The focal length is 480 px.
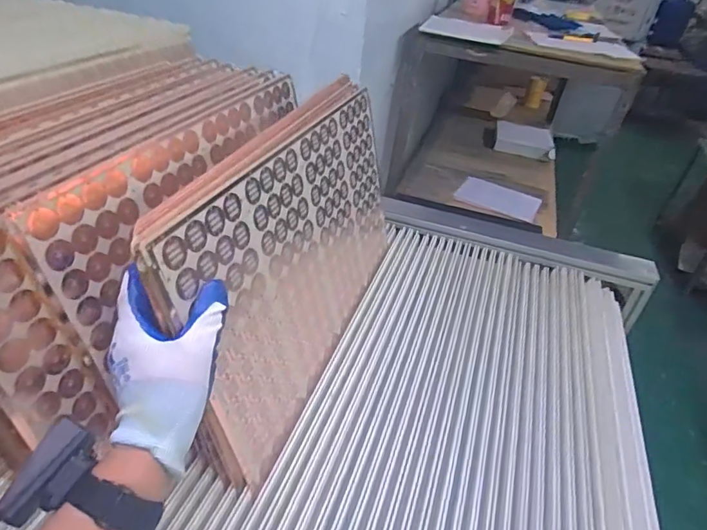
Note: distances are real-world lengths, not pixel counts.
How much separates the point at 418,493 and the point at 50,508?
13.36 inches

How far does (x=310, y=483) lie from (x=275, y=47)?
912 millimetres

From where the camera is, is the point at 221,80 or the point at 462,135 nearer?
the point at 221,80

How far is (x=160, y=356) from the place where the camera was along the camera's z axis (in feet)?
1.22

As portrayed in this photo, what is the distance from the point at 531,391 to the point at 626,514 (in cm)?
16.9

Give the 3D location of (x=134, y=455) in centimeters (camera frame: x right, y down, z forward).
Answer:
(-16.1, 14.1, 35.7)

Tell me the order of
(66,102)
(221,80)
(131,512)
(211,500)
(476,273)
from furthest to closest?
(476,273) > (221,80) > (66,102) > (211,500) > (131,512)

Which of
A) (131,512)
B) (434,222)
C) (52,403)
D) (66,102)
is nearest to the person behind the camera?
(131,512)

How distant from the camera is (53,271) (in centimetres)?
41.1

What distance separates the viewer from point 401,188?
1717 millimetres

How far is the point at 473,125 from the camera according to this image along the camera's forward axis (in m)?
2.32

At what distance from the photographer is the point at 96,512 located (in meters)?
0.33

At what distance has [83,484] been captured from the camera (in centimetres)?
33.6

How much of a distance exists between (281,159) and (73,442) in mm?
327

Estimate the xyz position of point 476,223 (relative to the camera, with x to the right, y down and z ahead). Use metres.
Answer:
(0.249, -0.084, 0.975)

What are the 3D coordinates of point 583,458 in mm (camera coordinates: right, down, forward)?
(265, 224, 559)

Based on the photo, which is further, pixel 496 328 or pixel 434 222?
pixel 434 222

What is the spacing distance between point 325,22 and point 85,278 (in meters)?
0.77

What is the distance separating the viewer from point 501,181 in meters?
1.90

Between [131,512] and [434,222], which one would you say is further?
[434,222]

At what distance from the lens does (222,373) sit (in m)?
0.45

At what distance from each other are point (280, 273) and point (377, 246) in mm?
320

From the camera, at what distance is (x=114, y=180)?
1.512 ft
